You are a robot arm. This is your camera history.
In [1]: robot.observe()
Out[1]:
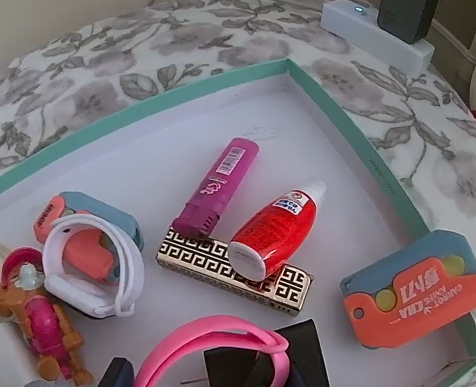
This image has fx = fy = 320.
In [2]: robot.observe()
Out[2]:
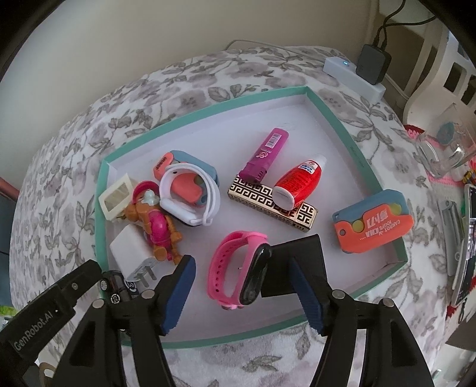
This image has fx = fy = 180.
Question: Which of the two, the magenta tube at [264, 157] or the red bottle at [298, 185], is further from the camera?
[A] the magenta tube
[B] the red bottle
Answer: A

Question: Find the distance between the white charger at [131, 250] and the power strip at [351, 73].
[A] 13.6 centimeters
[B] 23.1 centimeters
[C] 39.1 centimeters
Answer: C

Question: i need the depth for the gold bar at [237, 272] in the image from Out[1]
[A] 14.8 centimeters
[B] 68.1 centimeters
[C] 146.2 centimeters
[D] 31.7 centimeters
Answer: A

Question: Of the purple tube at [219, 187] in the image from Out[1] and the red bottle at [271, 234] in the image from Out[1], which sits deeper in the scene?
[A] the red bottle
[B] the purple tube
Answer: B

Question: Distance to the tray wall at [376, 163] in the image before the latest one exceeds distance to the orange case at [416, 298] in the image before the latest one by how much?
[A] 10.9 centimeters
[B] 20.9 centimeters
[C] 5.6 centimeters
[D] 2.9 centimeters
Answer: C

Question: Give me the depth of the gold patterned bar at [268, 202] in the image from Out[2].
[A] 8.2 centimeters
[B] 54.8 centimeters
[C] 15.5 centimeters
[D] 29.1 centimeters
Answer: C

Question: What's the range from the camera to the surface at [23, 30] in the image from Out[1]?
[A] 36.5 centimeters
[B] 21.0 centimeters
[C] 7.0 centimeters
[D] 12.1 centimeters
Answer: A

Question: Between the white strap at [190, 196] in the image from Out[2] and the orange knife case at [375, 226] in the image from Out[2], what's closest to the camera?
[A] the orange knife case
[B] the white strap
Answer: A

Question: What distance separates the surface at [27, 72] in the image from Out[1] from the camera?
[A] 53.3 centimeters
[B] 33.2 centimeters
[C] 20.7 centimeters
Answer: B

